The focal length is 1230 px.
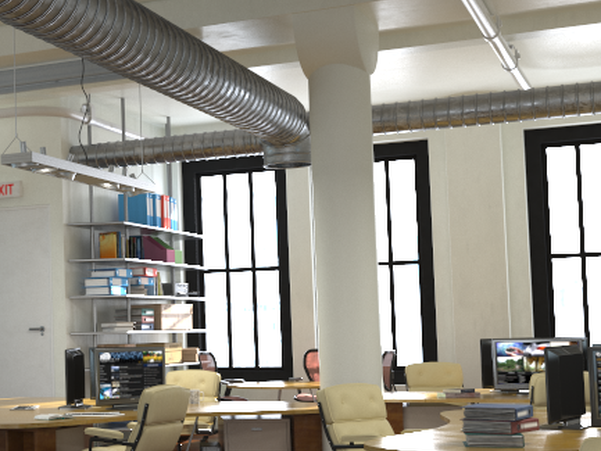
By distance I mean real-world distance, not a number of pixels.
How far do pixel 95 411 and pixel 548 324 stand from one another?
319 inches

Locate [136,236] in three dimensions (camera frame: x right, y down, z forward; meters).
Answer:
(-2.08, 0.14, 16.15)

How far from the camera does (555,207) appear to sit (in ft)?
80.7

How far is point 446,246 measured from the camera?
57.5 feet

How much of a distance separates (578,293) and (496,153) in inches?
313

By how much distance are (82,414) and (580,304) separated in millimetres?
15645

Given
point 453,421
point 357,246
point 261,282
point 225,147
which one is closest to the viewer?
point 453,421

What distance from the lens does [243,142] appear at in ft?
48.1

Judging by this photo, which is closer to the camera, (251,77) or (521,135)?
(251,77)

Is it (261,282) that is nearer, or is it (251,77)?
(251,77)

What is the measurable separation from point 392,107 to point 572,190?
1166 cm

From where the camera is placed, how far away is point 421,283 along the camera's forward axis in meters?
17.9

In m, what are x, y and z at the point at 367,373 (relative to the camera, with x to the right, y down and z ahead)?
(0.53, 1.26, 11.01)

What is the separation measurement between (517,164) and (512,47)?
3.00m

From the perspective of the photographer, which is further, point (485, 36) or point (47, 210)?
point (47, 210)

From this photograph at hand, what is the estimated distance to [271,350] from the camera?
24.0 m

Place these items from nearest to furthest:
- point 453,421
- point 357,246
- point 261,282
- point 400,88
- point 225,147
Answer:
point 453,421, point 357,246, point 225,147, point 400,88, point 261,282

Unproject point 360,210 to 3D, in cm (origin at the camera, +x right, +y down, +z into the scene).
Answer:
(47, -13, 1111)

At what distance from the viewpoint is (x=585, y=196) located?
2465 cm

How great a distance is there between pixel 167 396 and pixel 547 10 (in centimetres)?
580

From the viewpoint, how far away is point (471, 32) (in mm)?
13360

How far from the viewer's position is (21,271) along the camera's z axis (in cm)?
1504

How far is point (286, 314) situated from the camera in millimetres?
18174
